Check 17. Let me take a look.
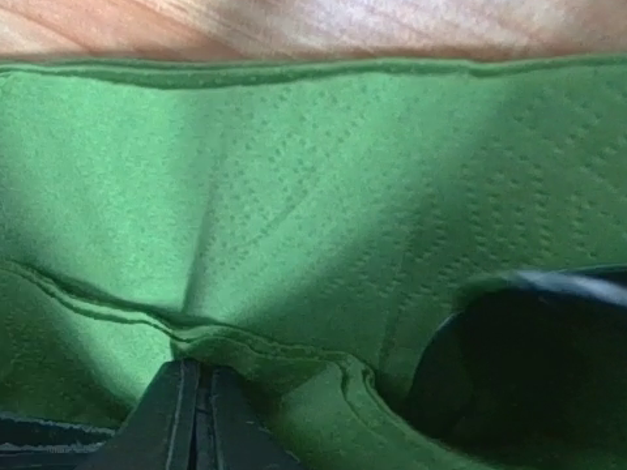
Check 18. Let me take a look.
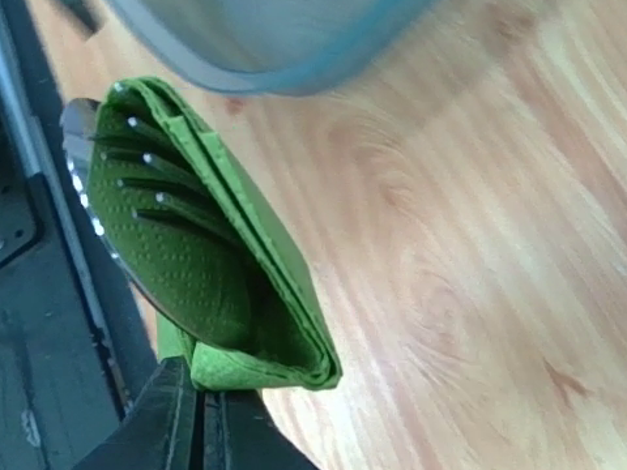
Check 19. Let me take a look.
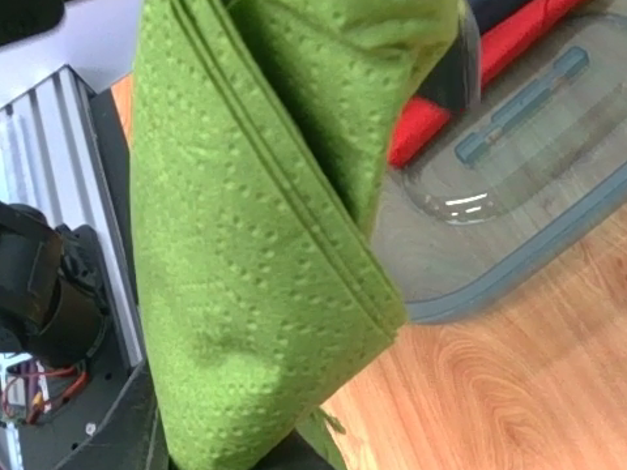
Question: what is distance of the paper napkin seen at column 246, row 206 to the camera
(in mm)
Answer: 83 millimeters

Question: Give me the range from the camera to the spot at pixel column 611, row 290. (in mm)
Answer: 506 millimeters

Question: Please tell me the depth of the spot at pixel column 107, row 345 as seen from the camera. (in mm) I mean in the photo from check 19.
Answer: 629 millimeters

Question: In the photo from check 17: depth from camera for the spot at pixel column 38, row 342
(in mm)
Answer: 160 millimeters

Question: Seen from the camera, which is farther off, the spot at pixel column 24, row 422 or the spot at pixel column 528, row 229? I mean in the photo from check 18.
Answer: the spot at pixel column 24, row 422

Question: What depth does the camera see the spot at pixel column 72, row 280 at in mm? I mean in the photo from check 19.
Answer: 643 millimeters

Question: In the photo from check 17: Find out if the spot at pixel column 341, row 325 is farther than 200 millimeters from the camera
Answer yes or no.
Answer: no

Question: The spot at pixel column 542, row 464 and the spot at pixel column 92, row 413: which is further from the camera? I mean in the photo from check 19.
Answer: the spot at pixel column 92, row 413

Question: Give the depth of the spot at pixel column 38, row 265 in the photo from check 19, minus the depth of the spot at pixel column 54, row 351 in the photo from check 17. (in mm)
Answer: 385 millimeters

